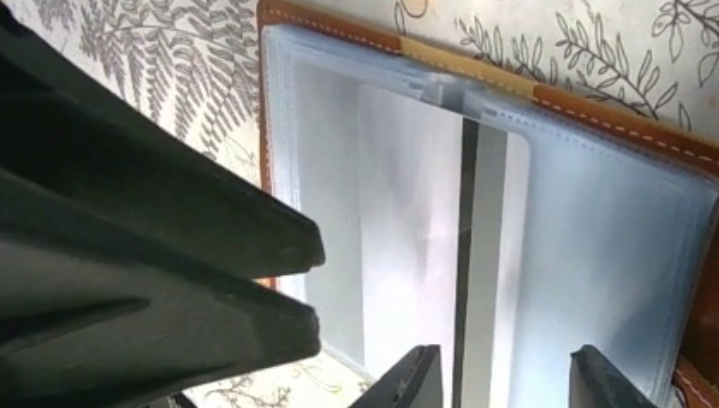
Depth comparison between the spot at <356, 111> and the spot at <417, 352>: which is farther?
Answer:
The spot at <356, 111>
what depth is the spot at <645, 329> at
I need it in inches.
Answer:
5.6 inches
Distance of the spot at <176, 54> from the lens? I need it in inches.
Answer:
11.2 inches
